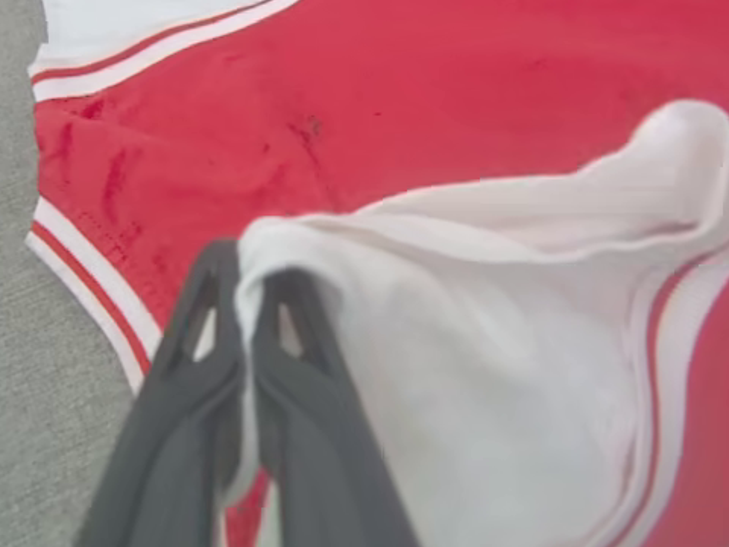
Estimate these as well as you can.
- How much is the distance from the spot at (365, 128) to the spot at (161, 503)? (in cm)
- 20.9 centimeters
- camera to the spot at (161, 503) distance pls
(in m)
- 0.066 meters
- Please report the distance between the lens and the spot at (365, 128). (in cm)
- 26.1 centimeters
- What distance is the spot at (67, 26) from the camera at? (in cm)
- 30.4 centimeters
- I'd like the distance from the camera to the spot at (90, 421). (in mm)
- 209 millimeters
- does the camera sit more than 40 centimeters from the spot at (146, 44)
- No
